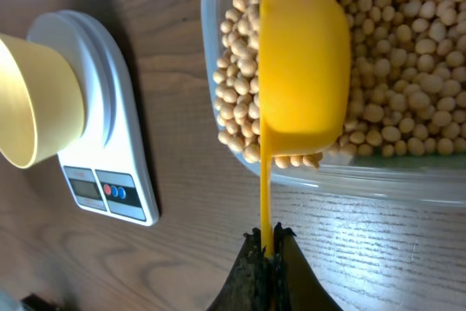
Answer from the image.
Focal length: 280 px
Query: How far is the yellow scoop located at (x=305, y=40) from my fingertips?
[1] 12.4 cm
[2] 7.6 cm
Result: [2]
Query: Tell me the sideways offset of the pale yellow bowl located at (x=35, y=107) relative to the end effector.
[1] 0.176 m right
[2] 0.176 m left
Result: [2]
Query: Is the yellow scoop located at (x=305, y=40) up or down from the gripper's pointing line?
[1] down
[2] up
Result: [2]
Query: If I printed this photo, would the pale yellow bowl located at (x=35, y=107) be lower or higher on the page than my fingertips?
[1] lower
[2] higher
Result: [2]
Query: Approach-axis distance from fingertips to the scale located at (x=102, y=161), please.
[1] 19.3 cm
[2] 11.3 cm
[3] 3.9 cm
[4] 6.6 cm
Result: [1]
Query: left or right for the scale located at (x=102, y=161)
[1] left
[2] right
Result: [1]
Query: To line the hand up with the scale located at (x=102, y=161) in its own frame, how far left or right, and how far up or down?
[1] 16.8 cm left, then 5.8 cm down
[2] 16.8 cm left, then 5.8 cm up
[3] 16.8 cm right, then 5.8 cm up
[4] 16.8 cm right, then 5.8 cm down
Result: [1]
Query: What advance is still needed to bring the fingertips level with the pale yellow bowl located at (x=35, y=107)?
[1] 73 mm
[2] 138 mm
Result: [2]
